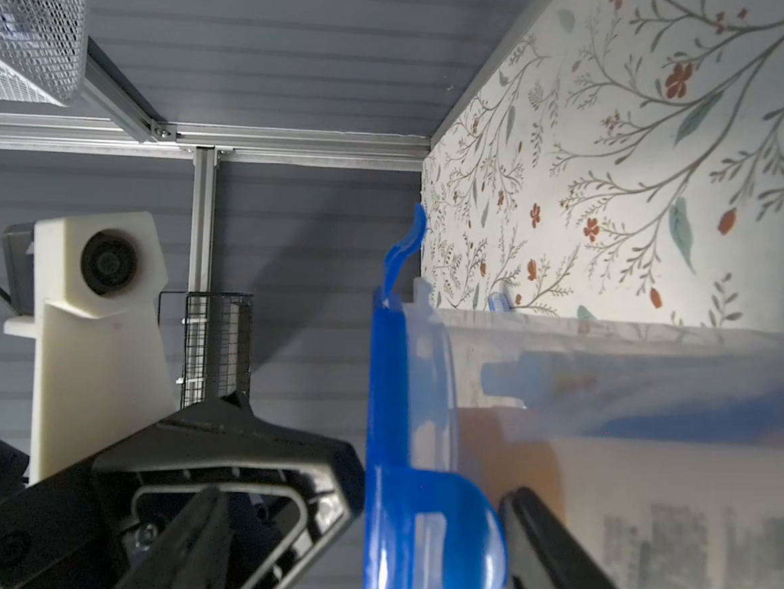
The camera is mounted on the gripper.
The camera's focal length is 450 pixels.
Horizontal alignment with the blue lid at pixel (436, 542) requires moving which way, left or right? For the blue lid at pixel (436, 542), it's right.
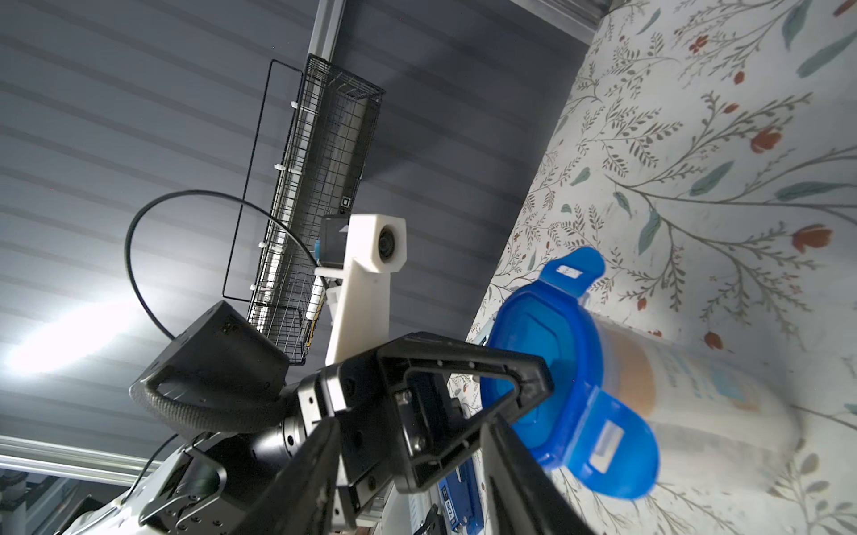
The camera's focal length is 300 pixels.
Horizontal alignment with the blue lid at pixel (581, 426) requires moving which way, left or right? For the blue lid at pixel (581, 426), it's right.
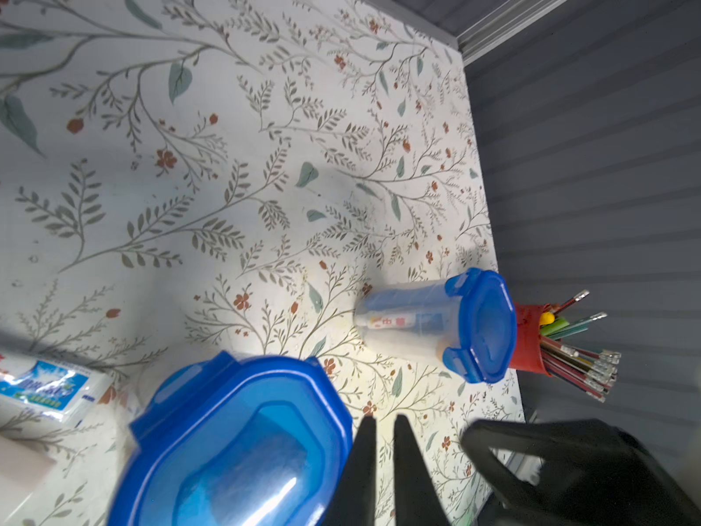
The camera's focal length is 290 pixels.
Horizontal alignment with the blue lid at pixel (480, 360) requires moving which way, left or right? For the blue lid at pixel (480, 360), it's right.
